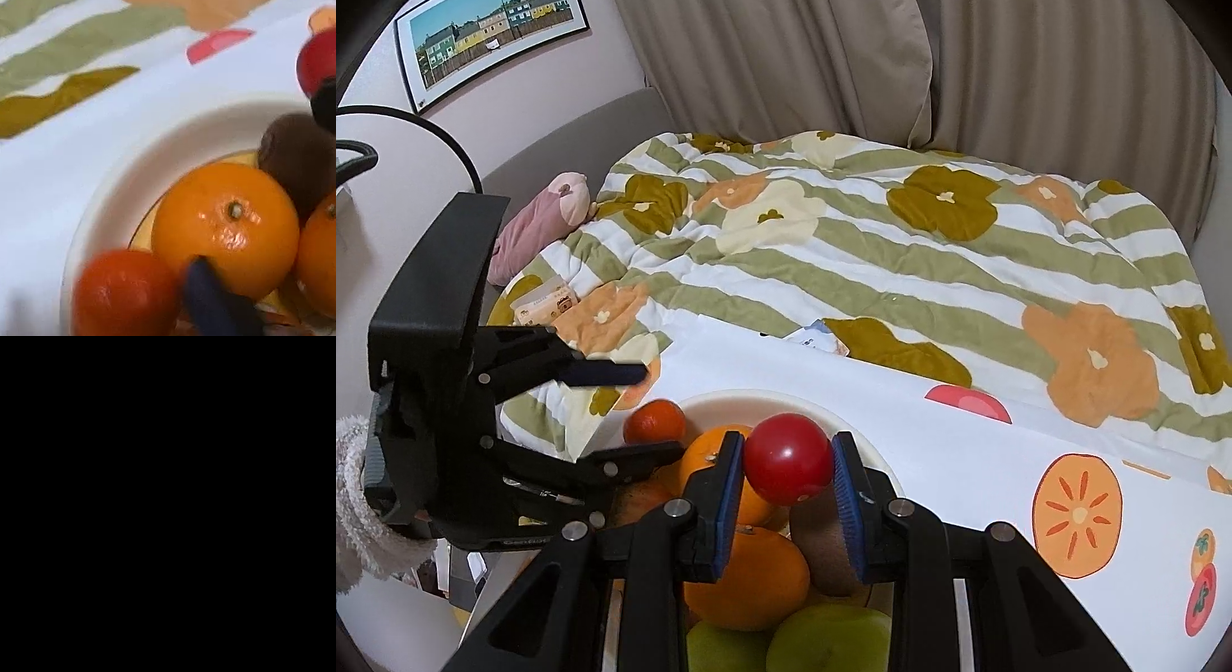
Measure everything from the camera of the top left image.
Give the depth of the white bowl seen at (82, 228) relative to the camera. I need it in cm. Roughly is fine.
15
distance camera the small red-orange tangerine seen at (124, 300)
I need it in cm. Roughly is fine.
12
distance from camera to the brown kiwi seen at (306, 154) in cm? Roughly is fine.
16
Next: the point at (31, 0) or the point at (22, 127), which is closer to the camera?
point at (22, 127)
